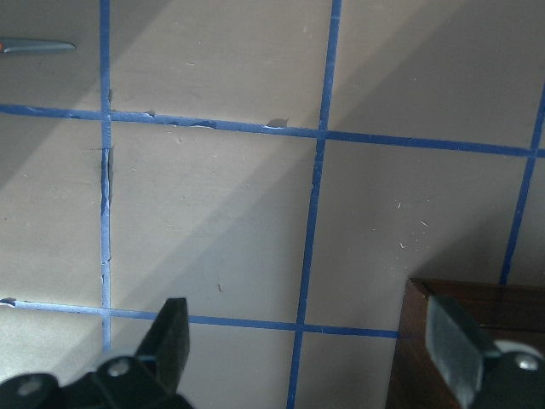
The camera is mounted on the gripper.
The distance between the lens and pixel (x=260, y=322) is 49.1 cm.
The camera sees pixel (x=366, y=127) at a depth of 43.9 cm.
Pixel (x=227, y=59) has a depth from the camera of 42.3 cm.
The actual distance between pixel (x=366, y=127) and pixel (x=260, y=322) is close to 26.5 cm.
From the viewpoint of this photo, pixel (x=332, y=54) is 42.2 cm away.
In camera coordinates, pixel (x=421, y=228) has a depth of 46.5 cm.
As far as I can tell, pixel (x=476, y=204) is 45.9 cm from the camera.
